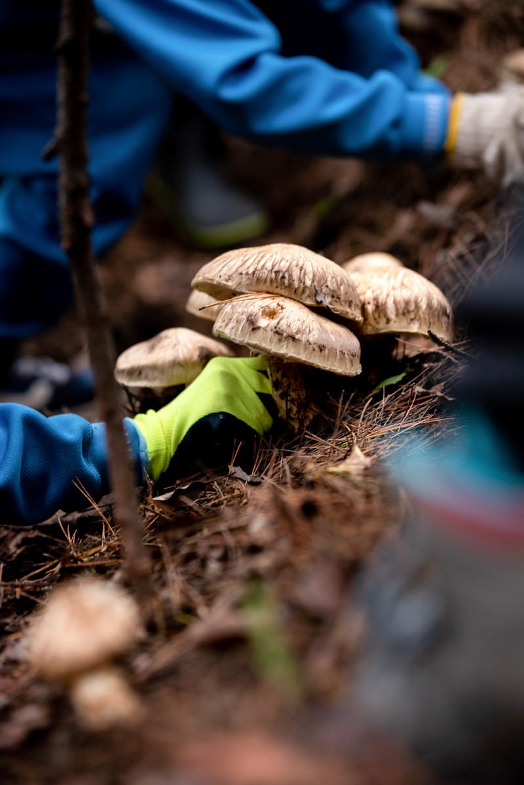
Q1. With the gripper opened to 2 inches, will the mushroom stem at (x=290, y=393) fit between the fingers? (yes/no)
A1. Yes

